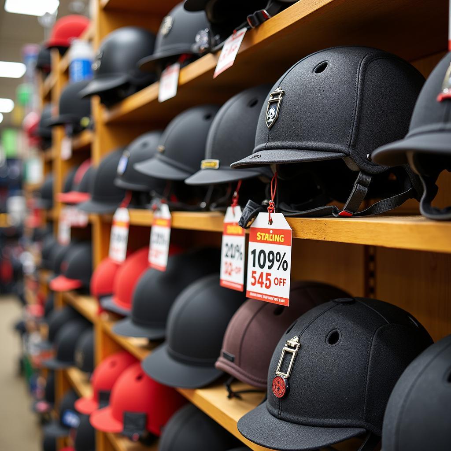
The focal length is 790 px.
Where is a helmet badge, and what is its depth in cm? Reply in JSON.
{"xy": [274, 107], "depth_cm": 108.4}
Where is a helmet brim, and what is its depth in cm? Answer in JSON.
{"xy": [285, 157], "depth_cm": 102.8}
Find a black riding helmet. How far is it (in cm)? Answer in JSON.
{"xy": [338, 129], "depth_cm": 101.5}
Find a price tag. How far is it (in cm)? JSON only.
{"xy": [269, 260], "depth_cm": 111.1}
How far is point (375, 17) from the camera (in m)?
1.068
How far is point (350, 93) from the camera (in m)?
1.020
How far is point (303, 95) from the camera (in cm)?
105.2
